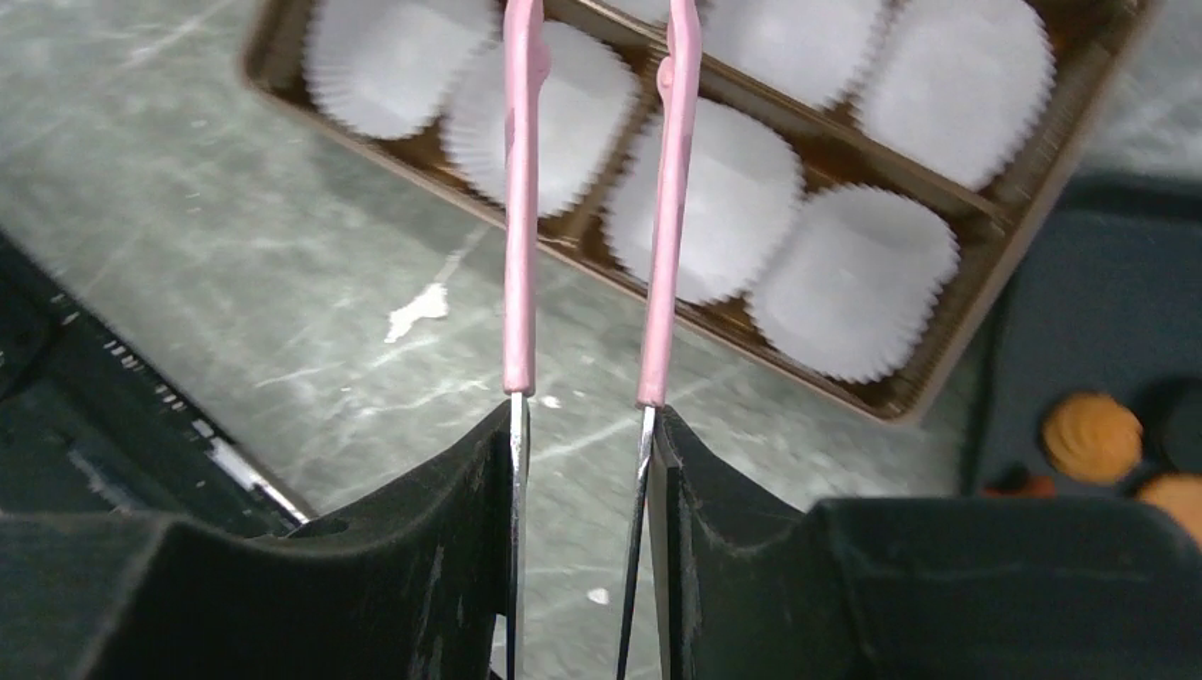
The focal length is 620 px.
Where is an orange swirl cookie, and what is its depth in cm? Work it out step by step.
Position in the image: (1090, 425)
Opposite edges: (1092, 394), (1092, 482)
Span in the image = 482 - 394 = 88 px
Physical span: about 4.2 cm
Distance = focal length * physical span / span in the image = 620 * 4.2 / 88 = 29.6 cm
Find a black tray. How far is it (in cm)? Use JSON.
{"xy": [1099, 325], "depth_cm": 29.3}
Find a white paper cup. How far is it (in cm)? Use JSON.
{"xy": [590, 88], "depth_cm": 28.9}
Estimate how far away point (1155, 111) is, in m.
0.28
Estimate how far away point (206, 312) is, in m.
0.33
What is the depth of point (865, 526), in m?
0.03
